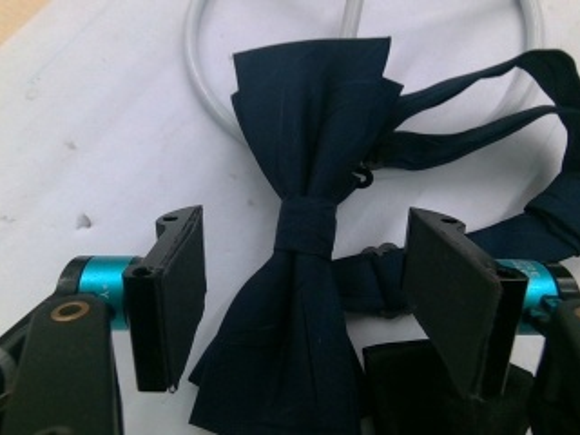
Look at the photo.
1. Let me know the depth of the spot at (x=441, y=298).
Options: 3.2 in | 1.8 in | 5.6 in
3.2 in
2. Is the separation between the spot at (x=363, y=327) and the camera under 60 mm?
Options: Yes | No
No
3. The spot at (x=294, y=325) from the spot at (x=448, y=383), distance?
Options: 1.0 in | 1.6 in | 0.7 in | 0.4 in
1.6 in
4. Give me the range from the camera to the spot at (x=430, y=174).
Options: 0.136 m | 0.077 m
0.136 m
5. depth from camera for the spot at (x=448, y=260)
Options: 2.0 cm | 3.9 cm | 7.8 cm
7.8 cm
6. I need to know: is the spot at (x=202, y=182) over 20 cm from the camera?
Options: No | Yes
No
